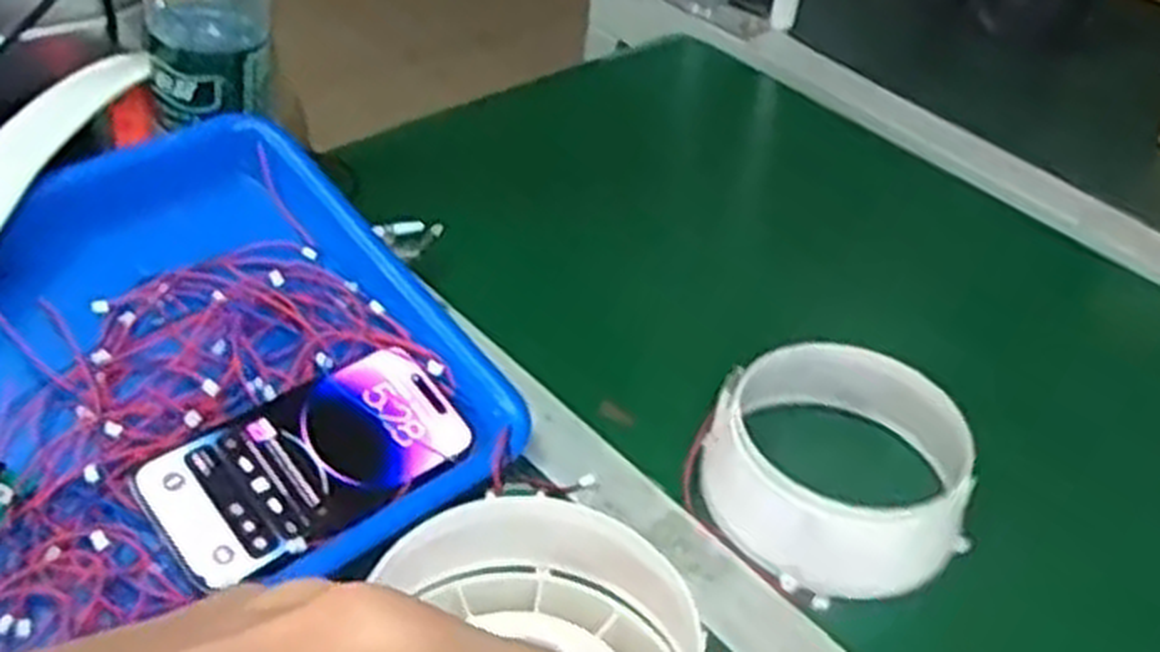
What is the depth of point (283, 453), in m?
0.504
